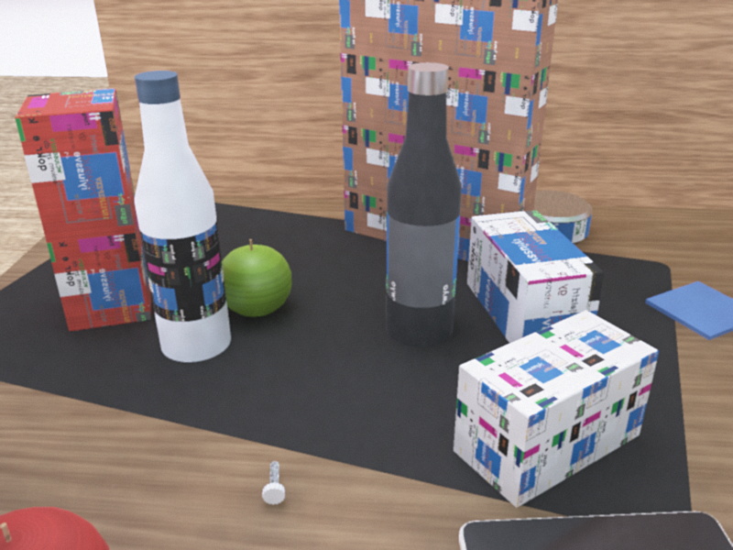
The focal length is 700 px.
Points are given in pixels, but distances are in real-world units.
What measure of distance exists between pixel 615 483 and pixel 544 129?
1.991 feet

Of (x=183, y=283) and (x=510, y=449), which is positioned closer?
(x=510, y=449)

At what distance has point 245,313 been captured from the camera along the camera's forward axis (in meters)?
0.632

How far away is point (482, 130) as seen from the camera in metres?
0.672

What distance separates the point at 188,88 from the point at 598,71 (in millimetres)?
556

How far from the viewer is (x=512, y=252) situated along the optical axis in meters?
0.601

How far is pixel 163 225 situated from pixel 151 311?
15.9 cm

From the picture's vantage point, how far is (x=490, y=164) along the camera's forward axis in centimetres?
68.2

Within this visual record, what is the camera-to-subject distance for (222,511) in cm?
45.0

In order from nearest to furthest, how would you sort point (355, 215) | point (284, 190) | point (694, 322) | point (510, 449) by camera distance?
point (510, 449), point (694, 322), point (355, 215), point (284, 190)

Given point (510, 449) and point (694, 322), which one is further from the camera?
point (694, 322)

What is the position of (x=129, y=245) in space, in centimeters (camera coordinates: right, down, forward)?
(-20.5, -2.6, 60.9)

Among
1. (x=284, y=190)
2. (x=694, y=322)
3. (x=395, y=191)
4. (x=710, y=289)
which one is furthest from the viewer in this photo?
(x=284, y=190)

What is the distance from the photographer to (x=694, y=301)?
26.08 inches

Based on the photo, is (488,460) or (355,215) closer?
(488,460)

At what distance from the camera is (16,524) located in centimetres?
34.6

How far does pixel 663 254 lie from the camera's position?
0.756 m

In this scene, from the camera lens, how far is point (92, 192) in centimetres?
57.9

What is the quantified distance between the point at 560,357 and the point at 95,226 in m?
0.391

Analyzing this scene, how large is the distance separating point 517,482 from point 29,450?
13.35 inches

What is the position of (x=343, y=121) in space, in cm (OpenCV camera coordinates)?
(-2.5, -16.4, 75.0)

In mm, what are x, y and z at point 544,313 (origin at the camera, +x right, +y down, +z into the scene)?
(146, 32, 577)

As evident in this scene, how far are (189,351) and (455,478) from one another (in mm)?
247
